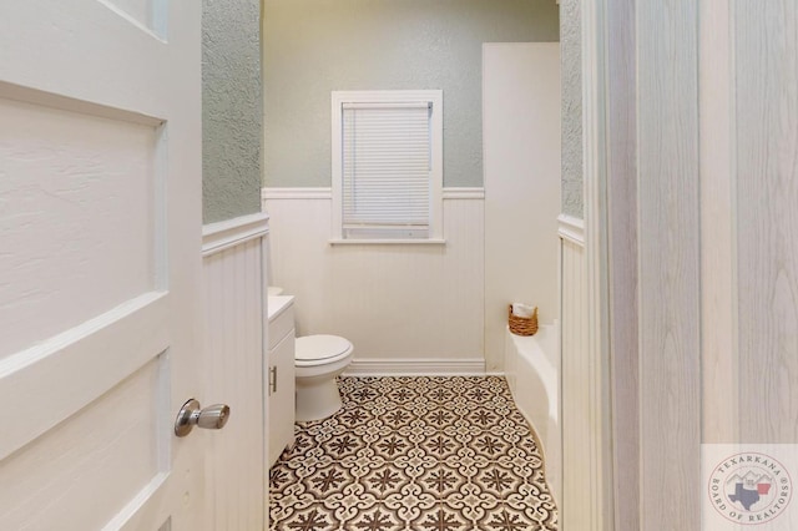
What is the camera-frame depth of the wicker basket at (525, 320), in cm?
286.5
